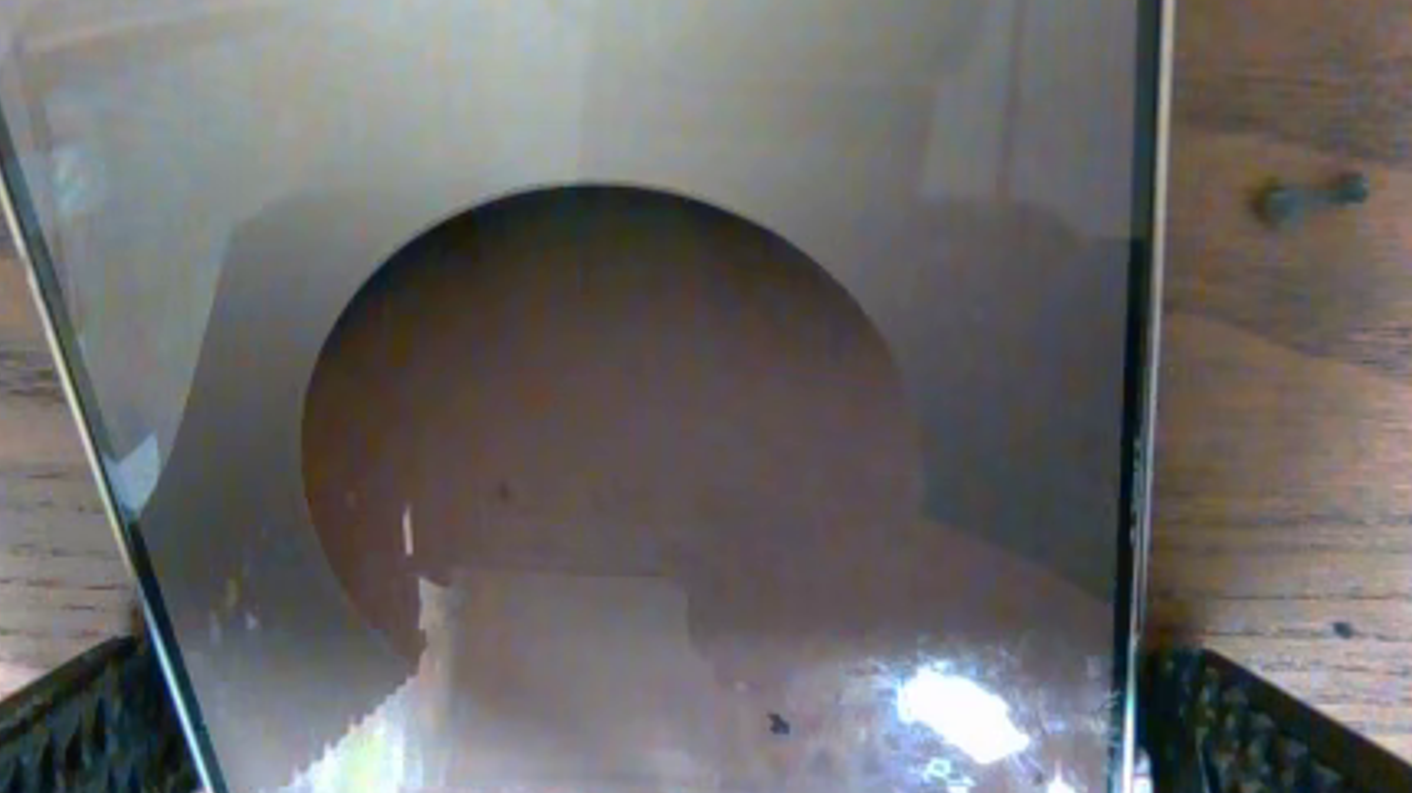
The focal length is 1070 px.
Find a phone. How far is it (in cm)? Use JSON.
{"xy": [568, 77], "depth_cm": 7.7}
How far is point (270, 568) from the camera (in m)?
0.093
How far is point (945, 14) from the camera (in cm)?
7.6
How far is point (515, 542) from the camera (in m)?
0.091
